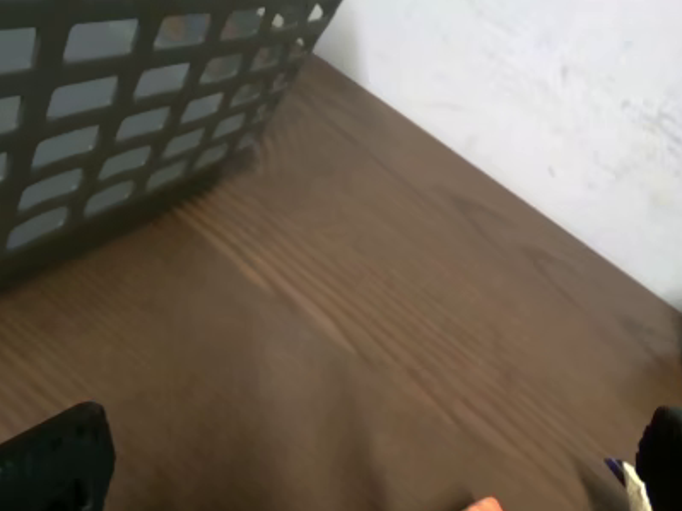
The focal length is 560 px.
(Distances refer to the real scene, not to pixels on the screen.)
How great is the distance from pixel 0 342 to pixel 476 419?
0.819 ft

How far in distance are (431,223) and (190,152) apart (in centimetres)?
24.4

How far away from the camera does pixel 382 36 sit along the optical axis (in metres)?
0.586

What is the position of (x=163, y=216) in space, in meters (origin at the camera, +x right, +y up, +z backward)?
(-0.104, 0.023, -0.333)

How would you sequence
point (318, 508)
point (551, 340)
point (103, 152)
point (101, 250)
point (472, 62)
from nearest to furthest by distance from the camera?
point (103, 152)
point (318, 508)
point (101, 250)
point (551, 340)
point (472, 62)

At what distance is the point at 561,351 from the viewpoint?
423 mm

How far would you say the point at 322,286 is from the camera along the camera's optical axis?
1.160 ft

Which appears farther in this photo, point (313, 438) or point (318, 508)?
point (313, 438)

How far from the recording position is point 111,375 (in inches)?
9.91

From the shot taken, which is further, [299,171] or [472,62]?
[472,62]

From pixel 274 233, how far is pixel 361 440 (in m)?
0.147

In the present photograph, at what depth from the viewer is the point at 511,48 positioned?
1.768 feet

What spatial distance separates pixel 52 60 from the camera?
16.0cm

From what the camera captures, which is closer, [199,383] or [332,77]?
[199,383]

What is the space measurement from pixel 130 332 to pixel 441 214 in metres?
0.298

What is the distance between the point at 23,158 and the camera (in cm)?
18.3

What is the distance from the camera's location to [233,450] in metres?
0.252

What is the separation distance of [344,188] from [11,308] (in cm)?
25.5

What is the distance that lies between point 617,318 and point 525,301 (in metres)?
0.121

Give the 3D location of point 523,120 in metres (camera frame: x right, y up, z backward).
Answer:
(0.191, 0.141, -0.563)

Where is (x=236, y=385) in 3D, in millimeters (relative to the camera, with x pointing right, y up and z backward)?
(-50, -63, -276)

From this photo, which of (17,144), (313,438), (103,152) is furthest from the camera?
(313,438)

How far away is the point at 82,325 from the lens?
262 mm
